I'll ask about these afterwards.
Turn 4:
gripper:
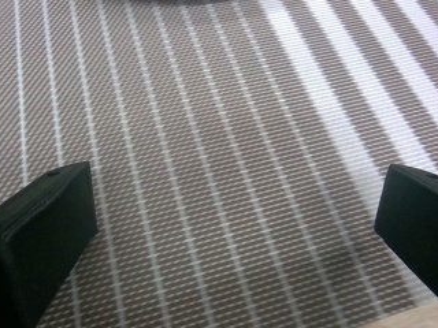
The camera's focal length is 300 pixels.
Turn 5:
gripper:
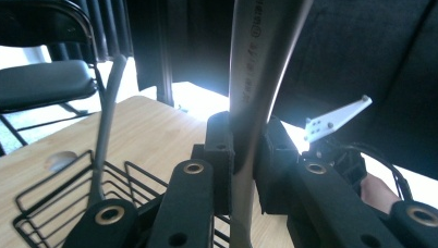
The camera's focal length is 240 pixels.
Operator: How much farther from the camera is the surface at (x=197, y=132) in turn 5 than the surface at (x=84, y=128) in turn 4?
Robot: 374 mm
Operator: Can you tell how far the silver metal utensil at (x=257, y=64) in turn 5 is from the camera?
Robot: 71 mm
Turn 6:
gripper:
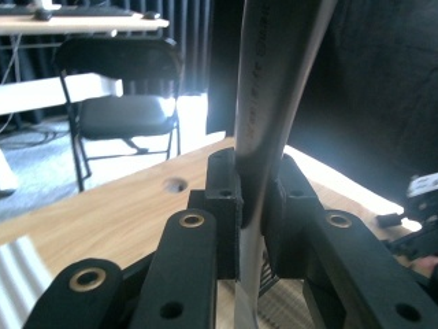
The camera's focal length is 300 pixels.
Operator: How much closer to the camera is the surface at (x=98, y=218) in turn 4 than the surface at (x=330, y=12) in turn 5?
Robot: 855 mm
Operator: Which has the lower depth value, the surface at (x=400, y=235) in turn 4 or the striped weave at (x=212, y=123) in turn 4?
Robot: the surface at (x=400, y=235) in turn 4
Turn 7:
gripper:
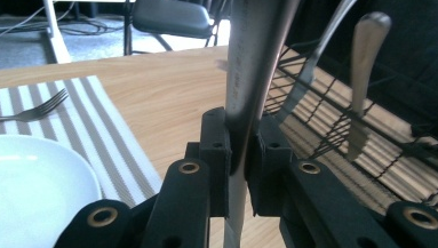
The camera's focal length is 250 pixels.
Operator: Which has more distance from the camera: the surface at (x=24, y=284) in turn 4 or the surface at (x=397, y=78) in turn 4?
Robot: the surface at (x=397, y=78) in turn 4
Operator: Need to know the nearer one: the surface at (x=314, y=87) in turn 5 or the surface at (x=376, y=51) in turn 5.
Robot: the surface at (x=376, y=51) in turn 5
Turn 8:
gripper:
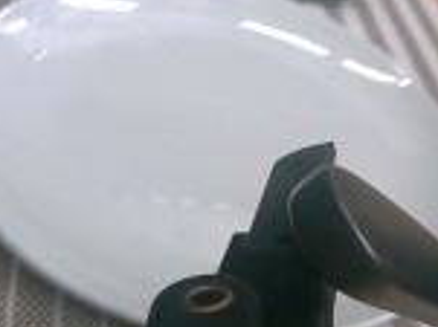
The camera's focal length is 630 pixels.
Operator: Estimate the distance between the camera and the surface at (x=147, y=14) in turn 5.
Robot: 1284 mm
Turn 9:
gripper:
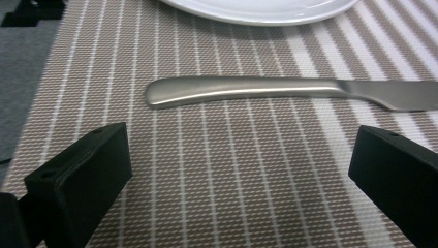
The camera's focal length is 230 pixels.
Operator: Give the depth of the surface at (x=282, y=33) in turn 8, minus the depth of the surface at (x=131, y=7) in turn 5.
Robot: -915 mm
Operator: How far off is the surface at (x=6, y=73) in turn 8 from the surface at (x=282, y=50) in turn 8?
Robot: 126 mm
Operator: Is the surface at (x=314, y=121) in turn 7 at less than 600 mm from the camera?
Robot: yes
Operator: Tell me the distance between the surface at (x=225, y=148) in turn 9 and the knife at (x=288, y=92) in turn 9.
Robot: 52 mm
